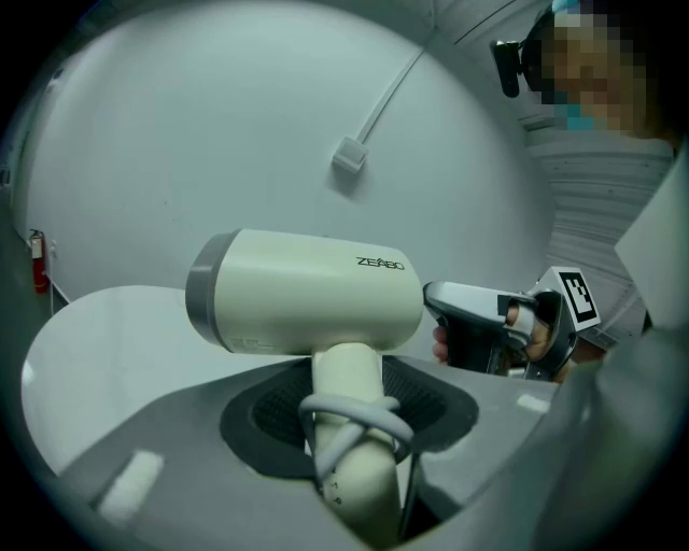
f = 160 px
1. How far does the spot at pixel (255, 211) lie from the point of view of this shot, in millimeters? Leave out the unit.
414
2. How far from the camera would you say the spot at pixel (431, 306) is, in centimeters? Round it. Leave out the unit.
14
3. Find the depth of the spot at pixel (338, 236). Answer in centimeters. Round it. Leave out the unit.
49
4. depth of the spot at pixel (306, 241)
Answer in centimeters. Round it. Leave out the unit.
10
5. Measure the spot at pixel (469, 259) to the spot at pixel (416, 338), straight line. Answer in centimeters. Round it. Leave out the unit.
45
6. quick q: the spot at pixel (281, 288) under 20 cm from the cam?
yes
